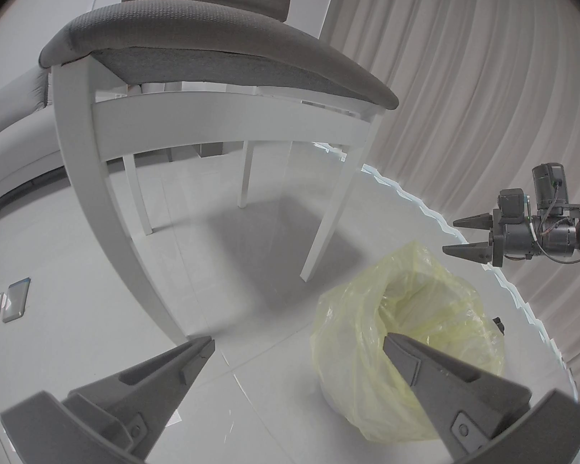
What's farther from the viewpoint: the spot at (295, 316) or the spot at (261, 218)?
The spot at (261, 218).

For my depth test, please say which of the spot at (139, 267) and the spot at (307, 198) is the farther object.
The spot at (307, 198).

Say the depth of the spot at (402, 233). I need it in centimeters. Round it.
Approximately 82 cm.

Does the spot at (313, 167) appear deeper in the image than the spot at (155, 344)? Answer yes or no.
Yes.

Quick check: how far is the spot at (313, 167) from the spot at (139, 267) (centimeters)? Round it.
Approximately 119 cm.

